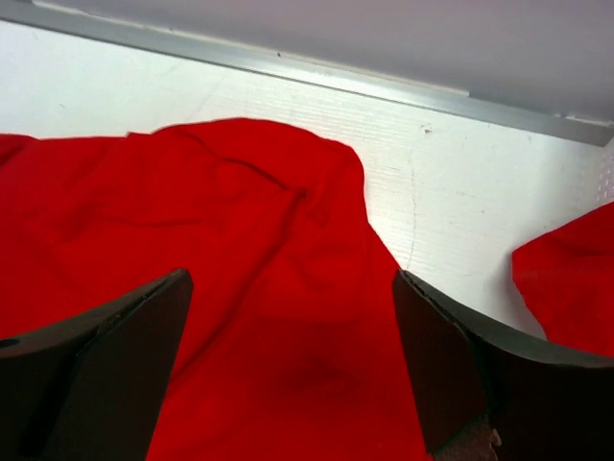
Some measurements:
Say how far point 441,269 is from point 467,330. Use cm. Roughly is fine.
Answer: approximately 26 centimeters
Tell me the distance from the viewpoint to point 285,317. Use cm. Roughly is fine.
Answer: approximately 33 centimeters
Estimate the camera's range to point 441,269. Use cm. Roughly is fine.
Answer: approximately 34 centimeters
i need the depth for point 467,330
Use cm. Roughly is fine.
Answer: approximately 9 centimeters
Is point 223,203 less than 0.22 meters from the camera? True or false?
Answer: false
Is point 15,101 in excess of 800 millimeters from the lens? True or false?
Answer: false
